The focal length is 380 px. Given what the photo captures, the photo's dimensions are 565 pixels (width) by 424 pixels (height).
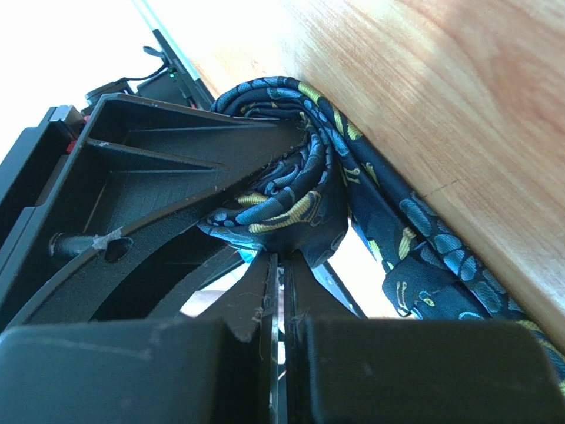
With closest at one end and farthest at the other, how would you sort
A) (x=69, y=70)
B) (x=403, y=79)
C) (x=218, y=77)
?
(x=403, y=79) → (x=218, y=77) → (x=69, y=70)

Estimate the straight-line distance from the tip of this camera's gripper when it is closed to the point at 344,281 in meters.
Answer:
0.16

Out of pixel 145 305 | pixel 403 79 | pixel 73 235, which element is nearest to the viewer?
pixel 403 79

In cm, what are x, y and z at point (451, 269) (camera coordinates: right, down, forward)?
(4.6, 1.6, 10.3)

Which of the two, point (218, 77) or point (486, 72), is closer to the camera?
point (486, 72)

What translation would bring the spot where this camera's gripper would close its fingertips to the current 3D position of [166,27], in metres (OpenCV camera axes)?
(-0.142, -0.240, 0.310)

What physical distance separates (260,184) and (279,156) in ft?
0.04

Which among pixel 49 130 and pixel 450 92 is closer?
pixel 450 92

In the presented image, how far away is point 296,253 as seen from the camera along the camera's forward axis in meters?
0.13

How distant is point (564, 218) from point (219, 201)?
9.7 centimetres

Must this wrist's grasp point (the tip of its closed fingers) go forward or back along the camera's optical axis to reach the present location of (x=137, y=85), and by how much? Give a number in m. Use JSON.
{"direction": "forward", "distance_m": 0.371}

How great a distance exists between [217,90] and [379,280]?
0.24 m

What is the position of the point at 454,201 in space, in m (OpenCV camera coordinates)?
(0.043, -0.003, 0.094)

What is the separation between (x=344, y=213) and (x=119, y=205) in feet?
0.27

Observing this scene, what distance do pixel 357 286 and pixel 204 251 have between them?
13.4 centimetres

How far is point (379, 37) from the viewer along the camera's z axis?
85 mm

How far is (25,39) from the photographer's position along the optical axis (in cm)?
69.8

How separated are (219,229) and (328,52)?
0.07 metres

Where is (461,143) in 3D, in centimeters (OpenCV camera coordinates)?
(3.8, -1.4, 7.9)

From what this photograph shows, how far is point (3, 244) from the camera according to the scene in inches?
4.65

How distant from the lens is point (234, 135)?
0.482 feet

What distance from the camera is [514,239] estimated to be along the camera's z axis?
0.08 meters

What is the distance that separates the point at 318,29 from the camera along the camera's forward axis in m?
0.11

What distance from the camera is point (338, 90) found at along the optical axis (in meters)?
0.12

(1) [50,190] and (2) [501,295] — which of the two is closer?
(2) [501,295]

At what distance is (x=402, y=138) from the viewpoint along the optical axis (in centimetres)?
10.0

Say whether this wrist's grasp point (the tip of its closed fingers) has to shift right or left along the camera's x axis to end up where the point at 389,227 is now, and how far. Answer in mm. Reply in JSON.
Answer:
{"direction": "right", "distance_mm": 34}
